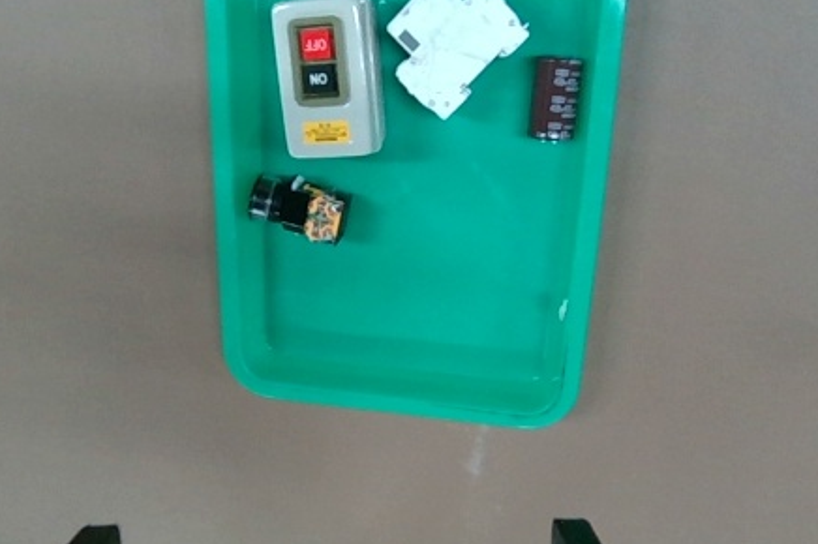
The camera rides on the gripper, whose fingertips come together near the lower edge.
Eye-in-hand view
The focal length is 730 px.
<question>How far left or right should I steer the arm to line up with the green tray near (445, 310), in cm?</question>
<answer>5.3 centimetres right</answer>
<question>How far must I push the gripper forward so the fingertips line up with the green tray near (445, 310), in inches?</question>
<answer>14.7 inches</answer>
